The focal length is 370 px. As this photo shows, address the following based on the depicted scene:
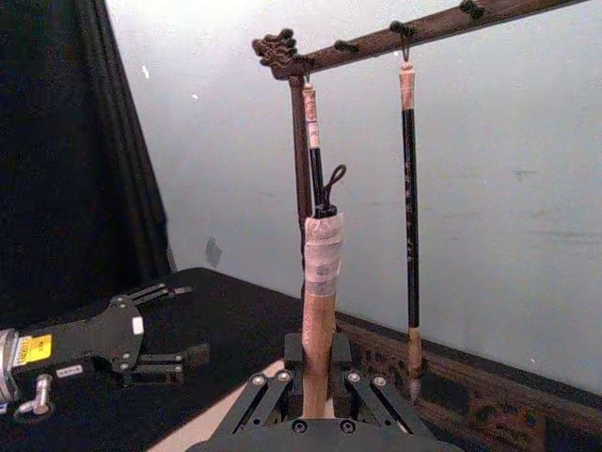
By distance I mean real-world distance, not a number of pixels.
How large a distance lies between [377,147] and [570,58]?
0.675 ft

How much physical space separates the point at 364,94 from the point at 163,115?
20.48 inches

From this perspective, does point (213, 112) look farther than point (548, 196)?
Yes

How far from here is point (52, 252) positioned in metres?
0.818

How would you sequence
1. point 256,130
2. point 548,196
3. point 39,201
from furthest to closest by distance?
1. point 39,201
2. point 256,130
3. point 548,196

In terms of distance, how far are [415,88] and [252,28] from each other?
11.26 inches

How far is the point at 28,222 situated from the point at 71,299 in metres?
0.198

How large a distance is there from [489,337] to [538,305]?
71mm

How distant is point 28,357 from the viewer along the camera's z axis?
0.949 feet

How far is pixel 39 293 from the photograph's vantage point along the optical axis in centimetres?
80.9

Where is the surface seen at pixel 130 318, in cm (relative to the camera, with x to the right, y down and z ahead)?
(-15.0, 8.2, 32.7)

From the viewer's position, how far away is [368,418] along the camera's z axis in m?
0.117

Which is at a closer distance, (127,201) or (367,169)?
(367,169)

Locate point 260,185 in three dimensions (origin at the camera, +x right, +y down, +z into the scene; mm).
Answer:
(-67, -70, 642)

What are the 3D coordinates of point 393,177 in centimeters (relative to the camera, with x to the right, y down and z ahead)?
(11.8, -6.1, 46.0)

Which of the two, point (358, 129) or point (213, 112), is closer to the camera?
point (358, 129)

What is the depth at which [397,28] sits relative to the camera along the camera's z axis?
218 mm

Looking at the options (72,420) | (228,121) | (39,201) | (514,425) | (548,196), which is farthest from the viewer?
(39,201)

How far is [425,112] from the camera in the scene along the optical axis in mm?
410

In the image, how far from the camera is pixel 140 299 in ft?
1.177

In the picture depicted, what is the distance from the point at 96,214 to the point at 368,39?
82.2 cm

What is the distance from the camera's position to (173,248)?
945 millimetres

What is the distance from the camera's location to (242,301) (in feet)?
2.129
